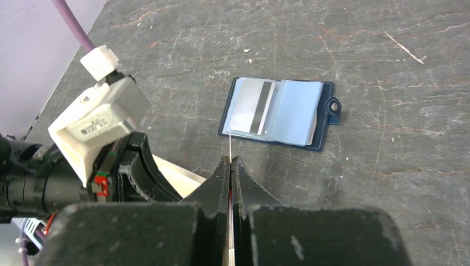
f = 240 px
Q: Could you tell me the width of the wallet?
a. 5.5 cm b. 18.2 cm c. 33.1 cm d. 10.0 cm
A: d
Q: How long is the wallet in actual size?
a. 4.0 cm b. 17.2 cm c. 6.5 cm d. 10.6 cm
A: b
